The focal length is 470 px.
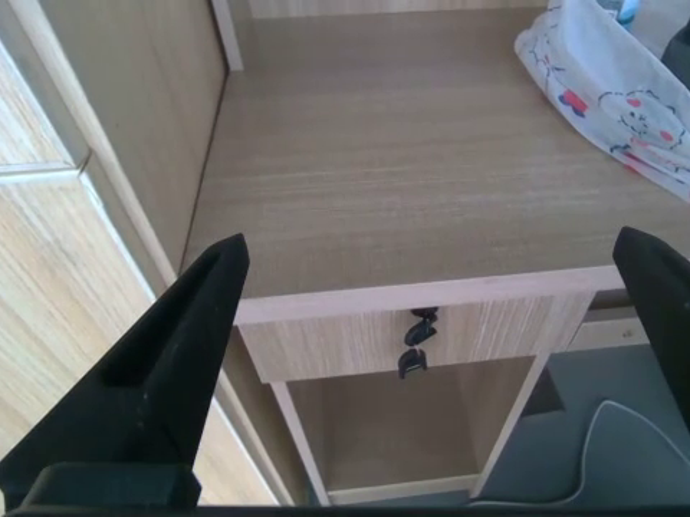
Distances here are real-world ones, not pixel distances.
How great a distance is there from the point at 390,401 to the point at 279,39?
24.50 inches

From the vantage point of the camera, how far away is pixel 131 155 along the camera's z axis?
0.928 feet

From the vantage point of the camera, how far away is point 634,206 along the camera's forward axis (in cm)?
36.9

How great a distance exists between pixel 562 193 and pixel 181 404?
14.50 inches

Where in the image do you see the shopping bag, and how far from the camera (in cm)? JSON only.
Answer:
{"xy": [686, 117], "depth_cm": 33.2}

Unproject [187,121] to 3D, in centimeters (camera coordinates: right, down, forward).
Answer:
(-12.5, -10.9, 39.0)

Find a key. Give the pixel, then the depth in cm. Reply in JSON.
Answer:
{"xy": [419, 332], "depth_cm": 36.4}

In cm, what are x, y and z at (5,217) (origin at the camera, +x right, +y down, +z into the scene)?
(-17.9, -2.2, 26.5)

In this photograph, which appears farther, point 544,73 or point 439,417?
point 439,417

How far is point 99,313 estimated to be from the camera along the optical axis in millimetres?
332

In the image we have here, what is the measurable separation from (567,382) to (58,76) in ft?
3.470

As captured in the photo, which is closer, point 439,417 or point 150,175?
point 150,175

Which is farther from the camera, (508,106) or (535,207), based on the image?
(508,106)

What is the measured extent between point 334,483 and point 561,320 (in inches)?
21.43

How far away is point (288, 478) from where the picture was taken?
2.256ft

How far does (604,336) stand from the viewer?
435 millimetres

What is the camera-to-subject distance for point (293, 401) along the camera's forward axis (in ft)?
1.725

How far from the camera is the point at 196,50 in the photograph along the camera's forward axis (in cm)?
42.9

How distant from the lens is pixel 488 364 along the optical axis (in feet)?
2.241
